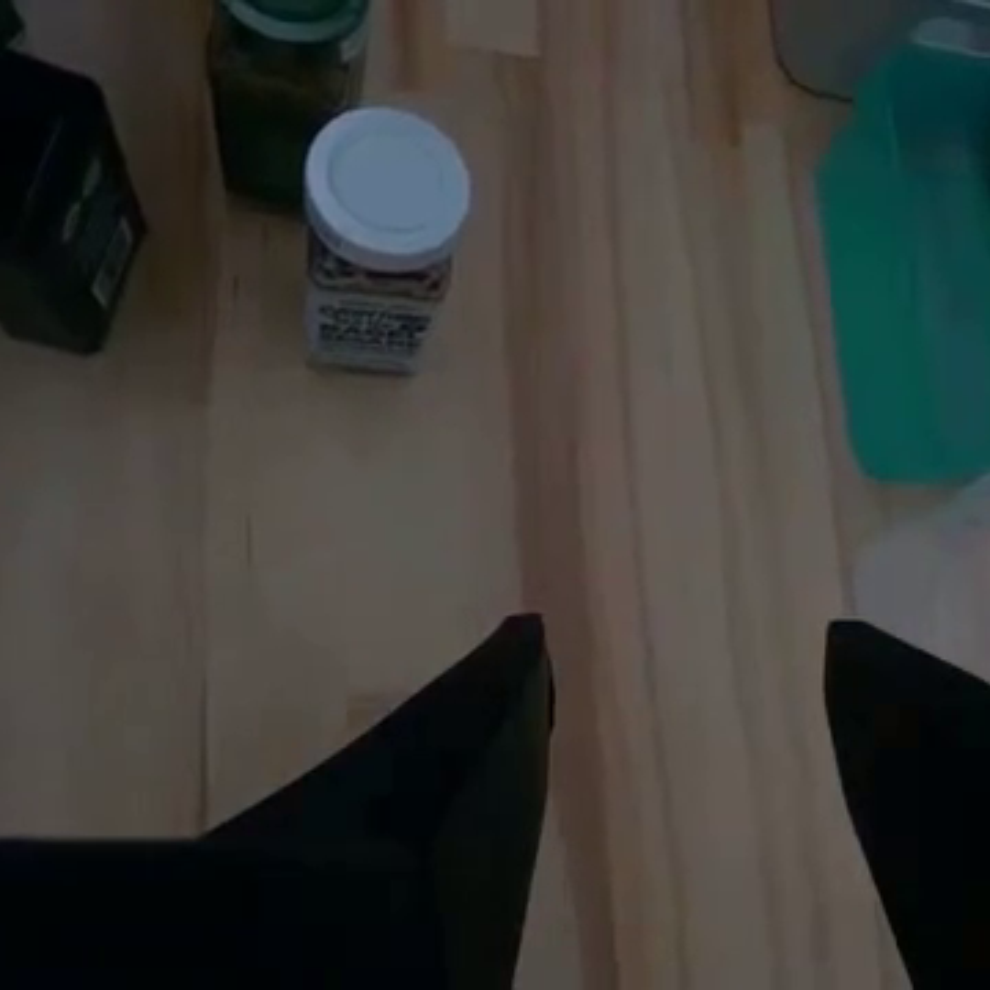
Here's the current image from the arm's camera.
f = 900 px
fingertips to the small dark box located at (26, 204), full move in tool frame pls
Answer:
16.8 cm left; 4.6 cm up; 15.4 cm forward
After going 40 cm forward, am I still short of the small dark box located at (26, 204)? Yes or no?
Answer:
no
